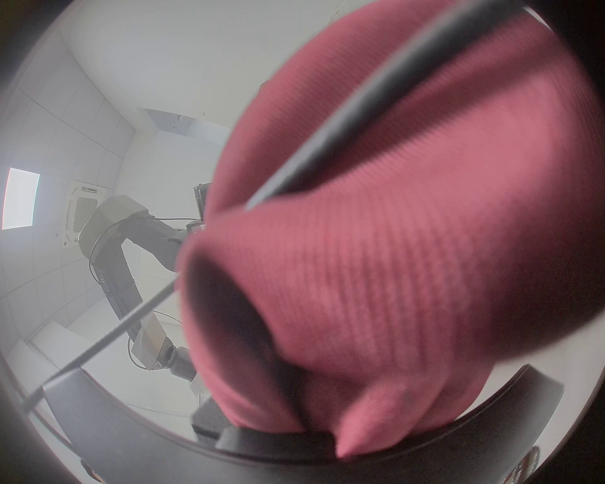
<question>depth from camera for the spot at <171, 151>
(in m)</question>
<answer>2.301 m</answer>
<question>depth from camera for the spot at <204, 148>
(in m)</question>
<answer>2.660 m</answer>
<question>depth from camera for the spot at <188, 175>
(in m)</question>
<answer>2.511 m</answer>
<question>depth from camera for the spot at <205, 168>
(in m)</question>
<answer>2.689 m</answer>
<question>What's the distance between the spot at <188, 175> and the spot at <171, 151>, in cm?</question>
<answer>60.6 cm</answer>
